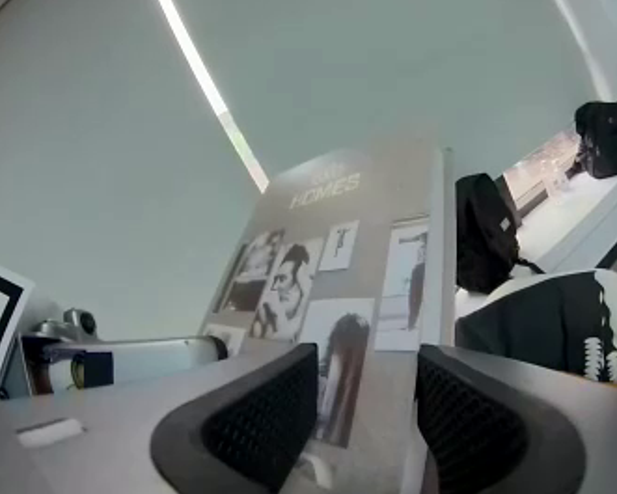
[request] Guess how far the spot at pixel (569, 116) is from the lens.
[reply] 920 millimeters.
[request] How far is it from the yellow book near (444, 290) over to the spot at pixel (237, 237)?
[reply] Yellow book not found.
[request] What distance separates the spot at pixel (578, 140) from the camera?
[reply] 959 millimeters.
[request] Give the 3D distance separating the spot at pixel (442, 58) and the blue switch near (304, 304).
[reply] No blue switch in view.
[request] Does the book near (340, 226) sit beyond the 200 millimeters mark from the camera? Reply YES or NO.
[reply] NO.
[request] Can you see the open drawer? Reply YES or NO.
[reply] NO.
